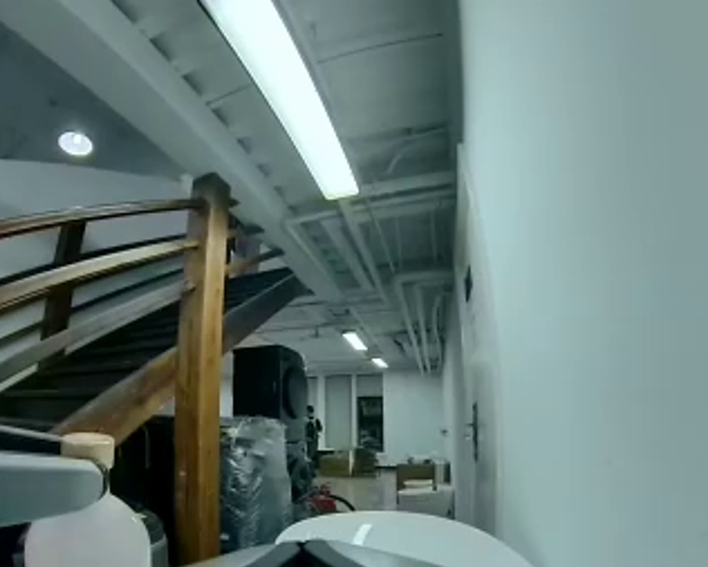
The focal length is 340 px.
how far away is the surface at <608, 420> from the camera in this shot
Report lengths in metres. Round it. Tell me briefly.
The surface at <608, 420> sits about 0.4 metres away.

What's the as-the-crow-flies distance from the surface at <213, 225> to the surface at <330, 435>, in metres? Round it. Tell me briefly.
roughly 3.1 metres

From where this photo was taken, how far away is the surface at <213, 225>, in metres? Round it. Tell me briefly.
1.5 metres or so.

